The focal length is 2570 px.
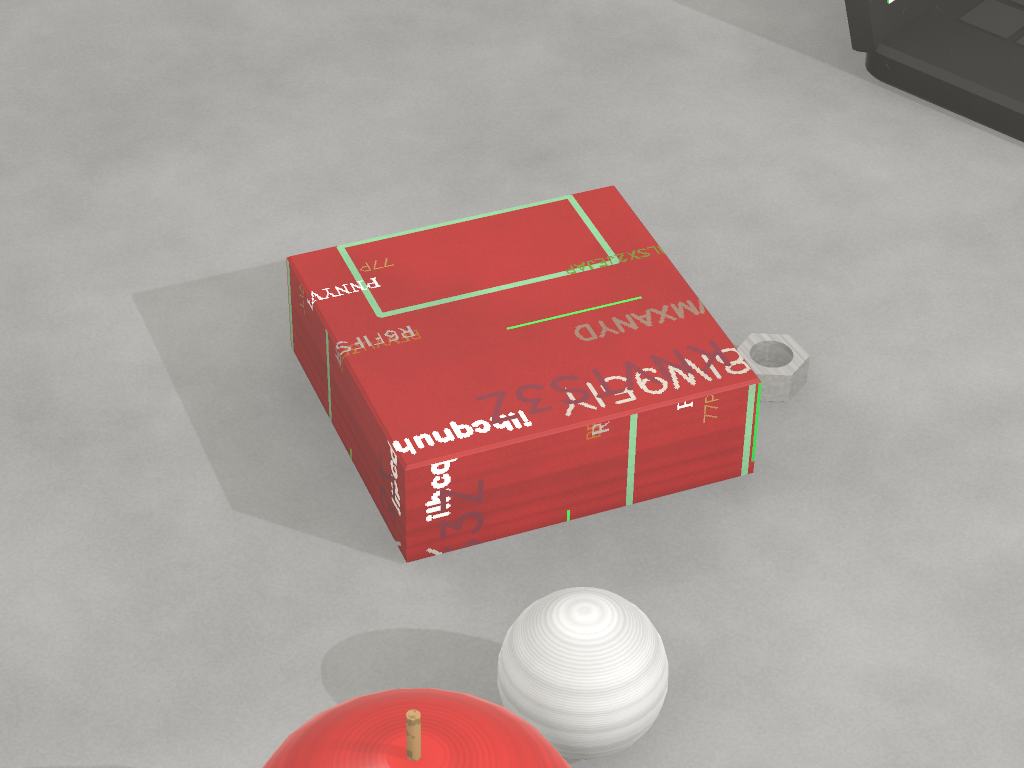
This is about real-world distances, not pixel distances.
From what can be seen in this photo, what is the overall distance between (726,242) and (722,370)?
0.311 ft

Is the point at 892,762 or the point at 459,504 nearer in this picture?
the point at 892,762

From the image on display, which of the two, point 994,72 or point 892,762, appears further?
point 994,72

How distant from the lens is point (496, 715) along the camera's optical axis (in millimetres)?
461

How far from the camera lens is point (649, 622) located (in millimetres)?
522

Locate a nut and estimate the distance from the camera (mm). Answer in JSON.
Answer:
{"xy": [776, 364], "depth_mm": 632}

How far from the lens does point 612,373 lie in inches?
23.01

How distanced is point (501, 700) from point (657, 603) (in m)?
0.046

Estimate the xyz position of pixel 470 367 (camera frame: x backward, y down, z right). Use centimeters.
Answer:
(-58.6, -0.4, -0.9)

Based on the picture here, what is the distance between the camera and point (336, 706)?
0.468 metres

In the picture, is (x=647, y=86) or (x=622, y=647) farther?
(x=647, y=86)

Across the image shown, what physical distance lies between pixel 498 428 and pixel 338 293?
0.204 feet

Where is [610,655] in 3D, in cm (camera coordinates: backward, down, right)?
(-51.0, 5.4, 2.0)

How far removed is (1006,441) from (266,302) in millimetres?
187

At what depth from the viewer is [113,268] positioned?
0.662 metres

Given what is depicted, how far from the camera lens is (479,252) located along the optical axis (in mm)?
620

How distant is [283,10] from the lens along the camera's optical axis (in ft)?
2.503

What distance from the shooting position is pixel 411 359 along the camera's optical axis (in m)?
0.588
